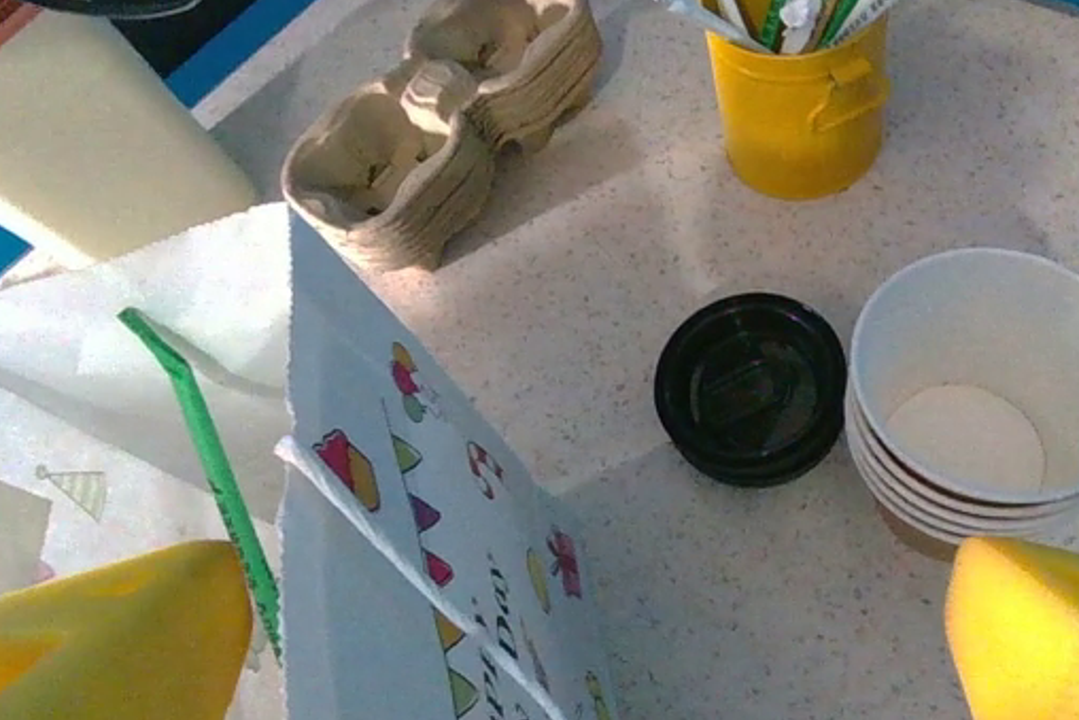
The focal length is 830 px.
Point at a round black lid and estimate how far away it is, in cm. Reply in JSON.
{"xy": [748, 385], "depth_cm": 40.0}
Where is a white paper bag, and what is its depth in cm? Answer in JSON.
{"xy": [432, 500], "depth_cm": 22.0}
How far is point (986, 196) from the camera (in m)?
0.452
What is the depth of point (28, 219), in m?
0.480
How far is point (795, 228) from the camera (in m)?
0.473
